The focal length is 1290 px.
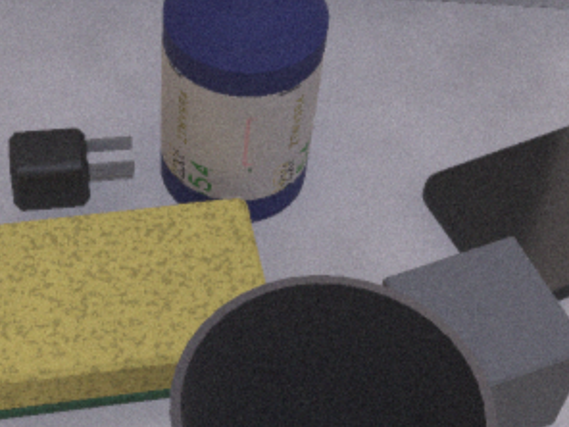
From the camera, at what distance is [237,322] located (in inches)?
14.89

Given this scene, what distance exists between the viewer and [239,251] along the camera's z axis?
0.472m

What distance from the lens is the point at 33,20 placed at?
1.890 ft

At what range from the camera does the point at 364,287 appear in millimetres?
382

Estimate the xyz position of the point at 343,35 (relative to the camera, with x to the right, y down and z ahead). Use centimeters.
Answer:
(2.6, -7.9, 58.6)

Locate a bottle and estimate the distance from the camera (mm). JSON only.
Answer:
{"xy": [241, 66], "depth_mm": 447}

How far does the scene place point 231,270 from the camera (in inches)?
18.34

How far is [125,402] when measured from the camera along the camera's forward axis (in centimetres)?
45.6

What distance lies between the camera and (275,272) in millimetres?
500

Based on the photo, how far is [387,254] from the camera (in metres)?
0.510

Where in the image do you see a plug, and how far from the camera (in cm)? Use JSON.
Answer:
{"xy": [60, 168], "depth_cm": 49.1}

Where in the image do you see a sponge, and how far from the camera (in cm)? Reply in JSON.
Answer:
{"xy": [98, 302], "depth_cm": 45.2}
